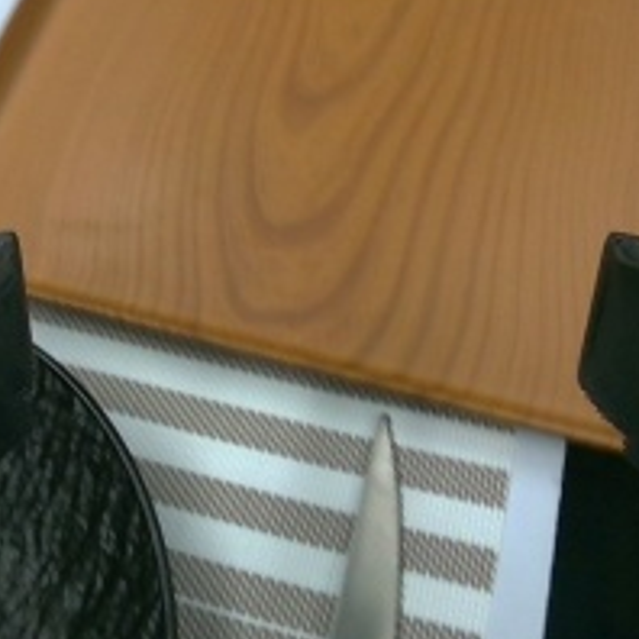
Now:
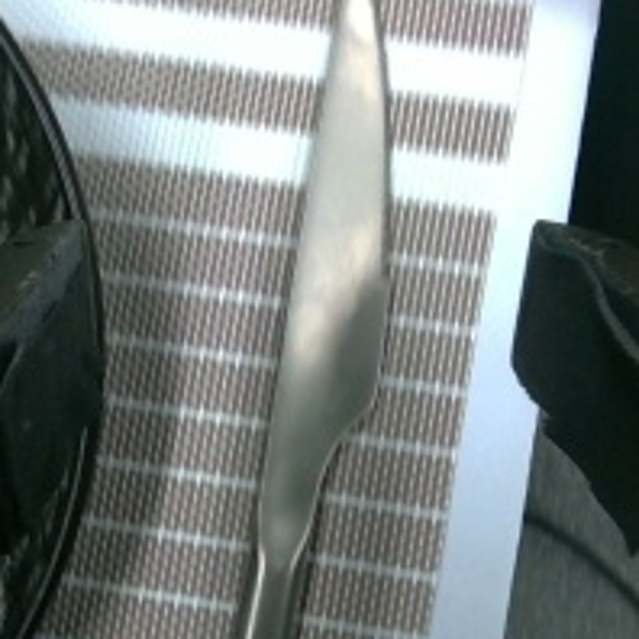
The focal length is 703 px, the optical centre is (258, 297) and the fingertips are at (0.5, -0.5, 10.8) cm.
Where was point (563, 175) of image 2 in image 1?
[537, 607]
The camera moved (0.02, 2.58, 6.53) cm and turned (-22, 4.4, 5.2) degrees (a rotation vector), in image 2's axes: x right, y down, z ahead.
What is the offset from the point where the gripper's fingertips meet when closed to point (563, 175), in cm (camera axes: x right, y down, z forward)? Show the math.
Same point in image 1: (537, 607)
Lens distortion: small
Without the rotation = (537, 607) rotated by (22, -4.4, -5.2) degrees = (469, 294)
Shift in y = 294 - 175 = 119 px
Pixels from centre = 294 - 297 = -3 px
Depth = (focal length × move down - pixels from centre × move ahead) / shift = (703 × 2.58 - (-3) × 6.53) / 119 = (1813.74 - (-19.59)) / 119 = 1833.33 / 119 = 15.4 cm
Right of the camera = (x - centre x) × depth / focal length = (563 - 258) × 15.4 / 703 = 6.7 cm
Down from the camera = (y - centre y) × depth / focal length = (175 - 297) × 15.4 / 703 = -2.7 cm
From the fingertips = (right, down, depth) - fingertips = (6.7, -2.7, 15.4) - (0.5, -0.5, 10.8) = (6.2, -2.2, 4.6) cm
If I closed now, would that point be between the fingertips? no
